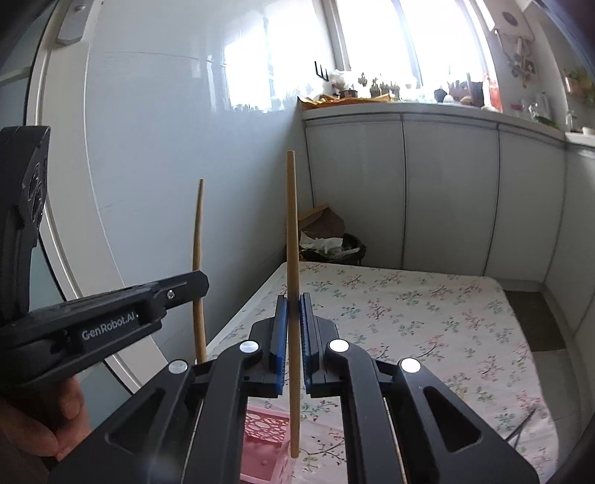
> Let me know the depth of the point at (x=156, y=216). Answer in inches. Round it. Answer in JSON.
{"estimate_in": 15}
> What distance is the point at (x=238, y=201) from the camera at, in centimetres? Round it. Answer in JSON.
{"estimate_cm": 60}
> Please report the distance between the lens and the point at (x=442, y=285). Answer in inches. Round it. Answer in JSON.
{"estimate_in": 17}
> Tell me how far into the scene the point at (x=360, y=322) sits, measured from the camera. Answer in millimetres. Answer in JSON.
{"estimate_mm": 397}
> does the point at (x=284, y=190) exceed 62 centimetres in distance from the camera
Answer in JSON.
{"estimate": true}
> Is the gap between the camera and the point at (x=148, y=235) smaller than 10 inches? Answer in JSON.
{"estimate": false}
